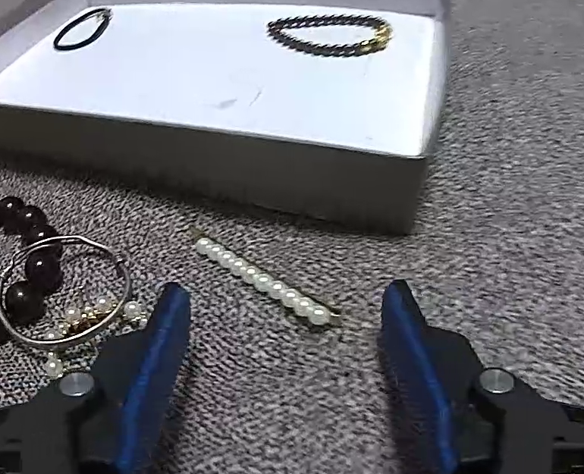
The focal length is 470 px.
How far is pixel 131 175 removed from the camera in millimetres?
185

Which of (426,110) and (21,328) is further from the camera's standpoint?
(426,110)

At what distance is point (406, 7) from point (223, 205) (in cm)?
19.4

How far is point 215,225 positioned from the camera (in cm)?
17.5

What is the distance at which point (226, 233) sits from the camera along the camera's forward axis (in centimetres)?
17.2

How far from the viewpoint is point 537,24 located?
0.273m

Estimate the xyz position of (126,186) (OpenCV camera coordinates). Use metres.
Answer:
(-0.070, -0.020, 0.189)

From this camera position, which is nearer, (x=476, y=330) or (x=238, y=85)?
(x=476, y=330)

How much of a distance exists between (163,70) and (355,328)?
191mm

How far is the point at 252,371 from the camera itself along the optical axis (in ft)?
0.440

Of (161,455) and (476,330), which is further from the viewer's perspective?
(476,330)

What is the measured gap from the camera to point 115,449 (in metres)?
0.067

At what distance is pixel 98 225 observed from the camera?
0.584ft

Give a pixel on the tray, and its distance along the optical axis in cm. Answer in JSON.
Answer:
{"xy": [167, 146], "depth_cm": 16.4}

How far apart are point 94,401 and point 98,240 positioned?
109 mm

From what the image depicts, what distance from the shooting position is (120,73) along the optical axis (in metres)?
0.255

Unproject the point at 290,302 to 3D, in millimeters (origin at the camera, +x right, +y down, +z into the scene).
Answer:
(0, 21, 145)

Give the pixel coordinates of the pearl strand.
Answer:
(265, 283)

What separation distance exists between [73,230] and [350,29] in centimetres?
19.7
